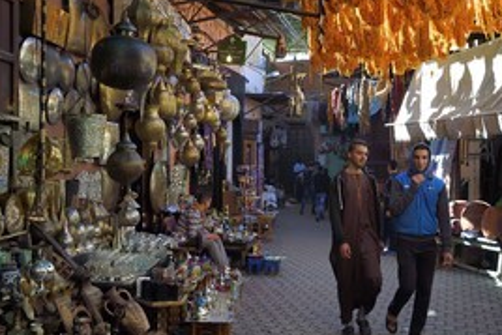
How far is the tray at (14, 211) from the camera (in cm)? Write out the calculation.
Endpoints: (13, 193), (15, 233)
Physical size ~ 30.1 cm
Size in the image = sqrt((15 - 13)**2 + (233 - 193)**2) = 40 px
Focal length ~ 610 px
Distance from the camera = focal length * physical size / size in the image = 610 * 30.1 / 40 = 459.0 cm
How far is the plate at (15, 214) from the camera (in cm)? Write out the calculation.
Endpoints: (14, 193), (14, 234)
Physical size ~ 29.7 cm
Size in the image = 234 - 193 = 41 px
Distance from the camera = focal length * physical size / size in the image = 610 * 29.7 / 41 = 441.9 cm
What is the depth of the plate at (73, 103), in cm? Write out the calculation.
Endpoints: (73, 88), (73, 114)
Physical size ~ 24.3 cm
Size in the image = 114 - 88 = 26 px
Distance from the camera = focal length * physical size / size in the image = 610 * 24.3 / 26 = 570.1 cm
